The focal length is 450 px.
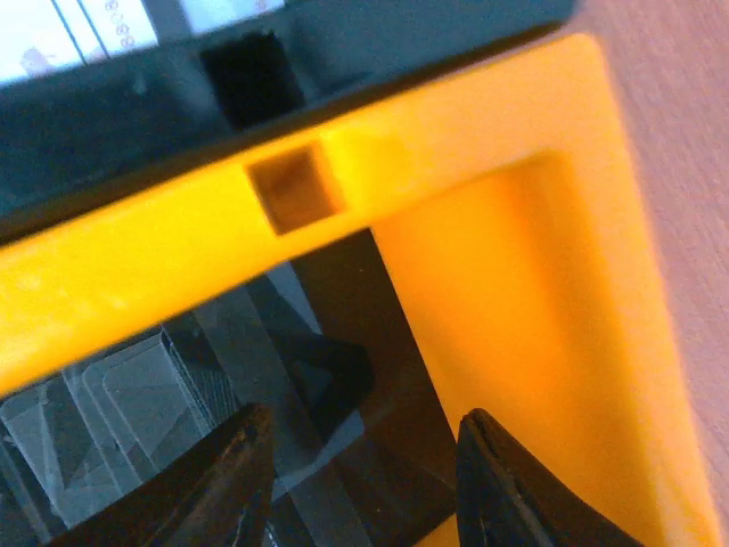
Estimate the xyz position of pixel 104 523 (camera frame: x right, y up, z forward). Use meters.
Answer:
(-0.029, -0.029, 0.050)

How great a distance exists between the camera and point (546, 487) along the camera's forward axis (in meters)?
0.060

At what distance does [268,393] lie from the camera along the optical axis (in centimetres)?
11.7

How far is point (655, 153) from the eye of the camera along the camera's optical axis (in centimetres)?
14.1

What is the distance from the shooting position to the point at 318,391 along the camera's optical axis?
0.121 meters

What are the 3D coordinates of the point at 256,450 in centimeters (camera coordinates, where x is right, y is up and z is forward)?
(-2.0, -3.3, 8.1)

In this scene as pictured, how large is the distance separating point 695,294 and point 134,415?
0.584ft

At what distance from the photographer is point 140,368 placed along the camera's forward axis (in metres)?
0.108

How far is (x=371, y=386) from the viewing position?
0.125 meters

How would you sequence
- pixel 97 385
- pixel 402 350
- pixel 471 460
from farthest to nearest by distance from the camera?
pixel 402 350, pixel 97 385, pixel 471 460

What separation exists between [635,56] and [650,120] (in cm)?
2.0

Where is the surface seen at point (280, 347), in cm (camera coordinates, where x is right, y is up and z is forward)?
(-2.2, -2.0, 11.6)

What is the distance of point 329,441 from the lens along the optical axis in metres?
0.123

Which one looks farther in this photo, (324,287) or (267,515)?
(324,287)

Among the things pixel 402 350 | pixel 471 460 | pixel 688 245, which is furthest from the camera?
pixel 688 245

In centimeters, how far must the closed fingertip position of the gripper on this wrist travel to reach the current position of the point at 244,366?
3.8

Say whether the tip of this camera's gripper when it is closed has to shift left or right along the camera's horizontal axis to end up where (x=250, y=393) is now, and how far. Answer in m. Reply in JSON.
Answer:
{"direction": "left", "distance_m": 0.031}

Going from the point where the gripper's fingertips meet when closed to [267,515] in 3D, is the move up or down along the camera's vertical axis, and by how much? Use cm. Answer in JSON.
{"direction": "down", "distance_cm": 1.7}

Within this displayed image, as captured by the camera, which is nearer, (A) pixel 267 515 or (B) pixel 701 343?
(A) pixel 267 515

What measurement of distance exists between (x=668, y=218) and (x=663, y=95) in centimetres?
3.9

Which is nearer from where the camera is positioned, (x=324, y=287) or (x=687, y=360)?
(x=324, y=287)

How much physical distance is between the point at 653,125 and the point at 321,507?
0.154 m

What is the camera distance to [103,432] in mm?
107

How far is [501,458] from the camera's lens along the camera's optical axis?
2.69 inches

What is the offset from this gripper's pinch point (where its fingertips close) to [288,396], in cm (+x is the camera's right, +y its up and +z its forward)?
(-2.1, 0.0, 2.3)

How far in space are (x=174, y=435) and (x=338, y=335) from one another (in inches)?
1.90

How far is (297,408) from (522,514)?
7.2 cm
